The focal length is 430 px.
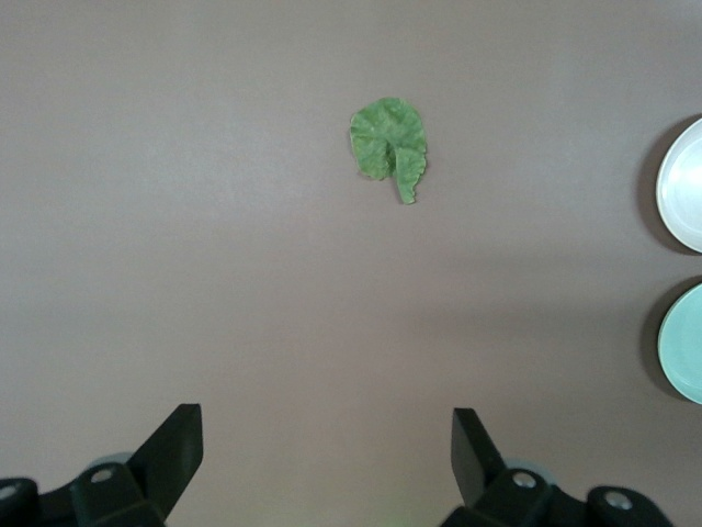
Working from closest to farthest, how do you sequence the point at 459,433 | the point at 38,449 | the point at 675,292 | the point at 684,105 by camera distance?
the point at 459,433, the point at 684,105, the point at 675,292, the point at 38,449

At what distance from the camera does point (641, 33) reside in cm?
56.8

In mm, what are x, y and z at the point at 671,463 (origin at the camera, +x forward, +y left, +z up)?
(653, -491, -302)

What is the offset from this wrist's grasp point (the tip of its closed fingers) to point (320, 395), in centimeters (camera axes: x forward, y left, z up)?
(49.5, 4.2, -13.5)

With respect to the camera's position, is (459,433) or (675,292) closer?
(459,433)

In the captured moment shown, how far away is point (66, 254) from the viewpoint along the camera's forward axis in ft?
2.102

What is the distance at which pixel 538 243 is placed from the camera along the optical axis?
2.011ft

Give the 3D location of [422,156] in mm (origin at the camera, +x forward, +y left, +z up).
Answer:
(597, -96, 157)

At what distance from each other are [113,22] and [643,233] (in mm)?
808

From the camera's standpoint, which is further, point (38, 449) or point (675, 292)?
point (38, 449)

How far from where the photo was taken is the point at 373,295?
2.077 feet

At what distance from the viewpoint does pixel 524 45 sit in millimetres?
575

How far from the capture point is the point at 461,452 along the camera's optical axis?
137 mm

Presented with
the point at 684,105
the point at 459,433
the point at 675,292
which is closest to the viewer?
the point at 459,433

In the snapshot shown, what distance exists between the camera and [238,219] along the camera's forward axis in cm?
62.4

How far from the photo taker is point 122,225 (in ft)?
2.072

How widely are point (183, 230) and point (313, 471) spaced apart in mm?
428

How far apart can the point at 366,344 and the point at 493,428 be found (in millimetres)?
238

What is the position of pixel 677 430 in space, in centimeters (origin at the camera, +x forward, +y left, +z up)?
(64.5, -49.4, -24.9)

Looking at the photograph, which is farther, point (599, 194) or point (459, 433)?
point (599, 194)

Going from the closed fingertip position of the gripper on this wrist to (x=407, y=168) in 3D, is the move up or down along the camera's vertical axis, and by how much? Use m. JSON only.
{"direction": "up", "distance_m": 0.202}

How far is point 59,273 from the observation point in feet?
2.119

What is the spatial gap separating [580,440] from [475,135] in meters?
0.492

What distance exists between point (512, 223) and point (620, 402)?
0.324 m

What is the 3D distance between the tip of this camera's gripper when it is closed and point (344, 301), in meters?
0.472

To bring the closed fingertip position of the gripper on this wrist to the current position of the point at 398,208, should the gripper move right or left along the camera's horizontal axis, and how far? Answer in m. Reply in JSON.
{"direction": "right", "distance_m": 0.074}

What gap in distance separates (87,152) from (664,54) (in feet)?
2.691
